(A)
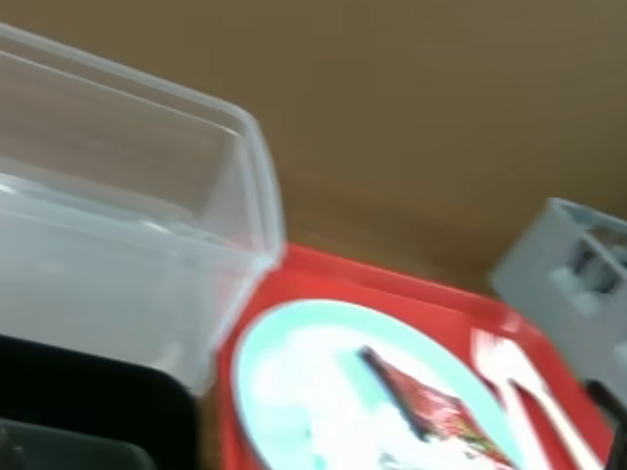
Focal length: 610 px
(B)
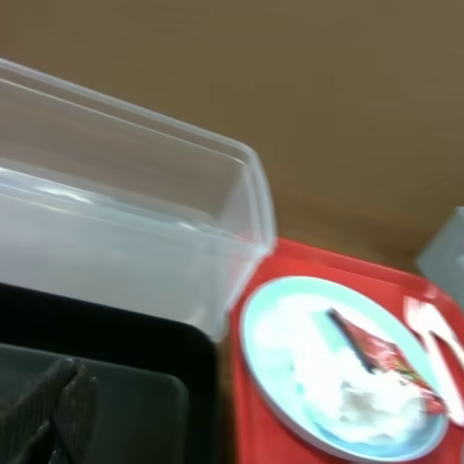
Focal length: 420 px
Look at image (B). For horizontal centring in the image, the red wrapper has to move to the left.
